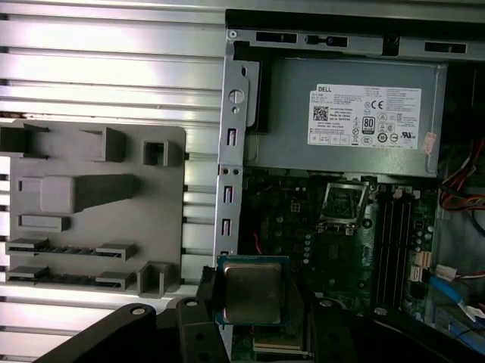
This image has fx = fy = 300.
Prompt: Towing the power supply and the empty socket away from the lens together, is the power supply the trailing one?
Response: yes

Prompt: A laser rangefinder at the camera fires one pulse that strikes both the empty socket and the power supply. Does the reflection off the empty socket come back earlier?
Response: no

